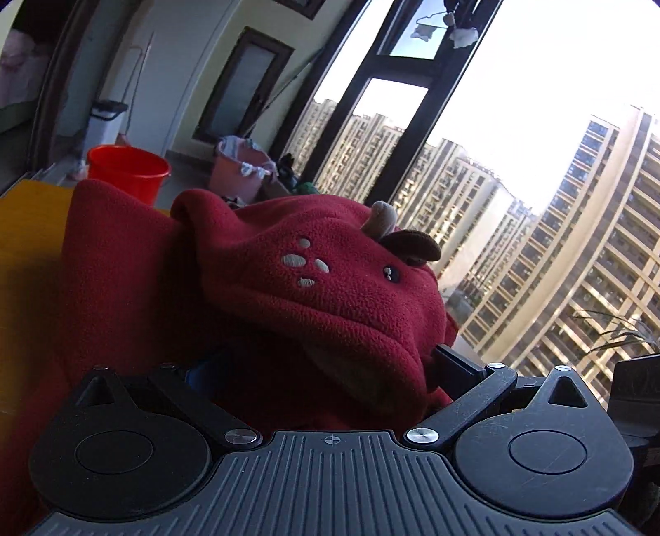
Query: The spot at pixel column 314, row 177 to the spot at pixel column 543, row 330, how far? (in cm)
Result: 153.9 cm
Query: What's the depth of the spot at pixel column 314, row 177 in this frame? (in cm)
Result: 187.2 cm
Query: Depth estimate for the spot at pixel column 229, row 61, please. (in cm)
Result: 179.3 cm
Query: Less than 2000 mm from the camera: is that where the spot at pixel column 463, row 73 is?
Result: yes
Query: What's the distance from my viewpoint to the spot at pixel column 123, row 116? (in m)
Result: 1.361 m
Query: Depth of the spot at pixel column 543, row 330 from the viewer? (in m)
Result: 0.792 m
